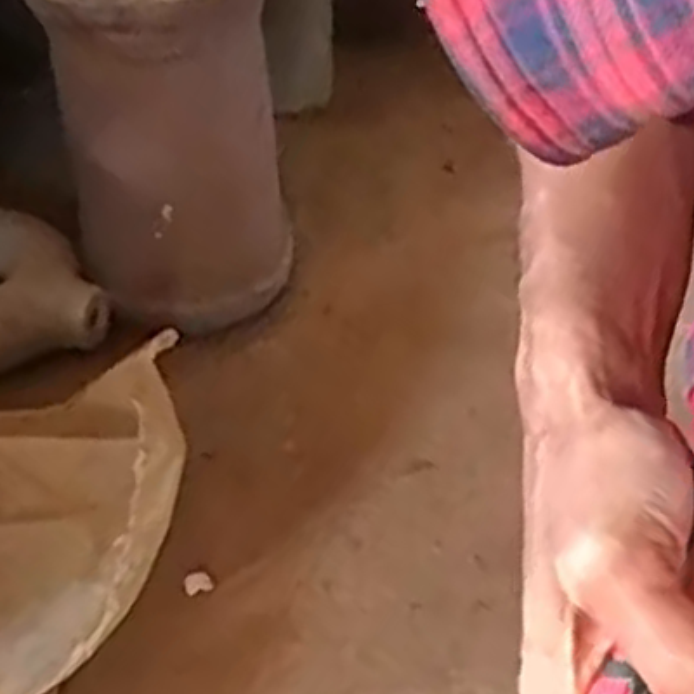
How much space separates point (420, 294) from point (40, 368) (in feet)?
0.919

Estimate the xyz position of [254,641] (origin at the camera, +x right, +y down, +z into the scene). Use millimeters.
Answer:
(-49, 156, 597)

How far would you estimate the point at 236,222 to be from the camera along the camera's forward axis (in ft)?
2.586

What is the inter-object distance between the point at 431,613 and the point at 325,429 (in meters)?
0.178

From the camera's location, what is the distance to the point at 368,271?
2.885 ft

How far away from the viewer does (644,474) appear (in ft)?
1.030

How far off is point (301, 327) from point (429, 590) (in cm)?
27.4

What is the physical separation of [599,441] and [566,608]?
0.048 meters

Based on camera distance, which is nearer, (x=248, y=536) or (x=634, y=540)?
(x=634, y=540)

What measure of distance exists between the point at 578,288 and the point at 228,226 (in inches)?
17.85

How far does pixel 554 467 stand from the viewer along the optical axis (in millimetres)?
332

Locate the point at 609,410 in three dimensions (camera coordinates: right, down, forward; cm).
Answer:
(7.7, 1.9, 33.5)

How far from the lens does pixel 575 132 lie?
0.236 m

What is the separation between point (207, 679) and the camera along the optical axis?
579 millimetres

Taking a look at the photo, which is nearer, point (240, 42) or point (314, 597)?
point (314, 597)

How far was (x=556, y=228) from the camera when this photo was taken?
38.1cm

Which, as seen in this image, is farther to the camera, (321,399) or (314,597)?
(321,399)

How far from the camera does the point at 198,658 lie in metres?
0.589

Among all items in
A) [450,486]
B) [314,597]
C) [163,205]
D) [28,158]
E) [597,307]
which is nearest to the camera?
[597,307]

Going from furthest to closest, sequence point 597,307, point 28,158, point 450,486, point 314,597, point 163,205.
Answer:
point 28,158
point 163,205
point 450,486
point 314,597
point 597,307

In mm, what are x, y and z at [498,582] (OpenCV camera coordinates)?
(81, 126, 604)

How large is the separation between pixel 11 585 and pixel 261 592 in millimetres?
142

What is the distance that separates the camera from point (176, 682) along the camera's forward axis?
0.577m
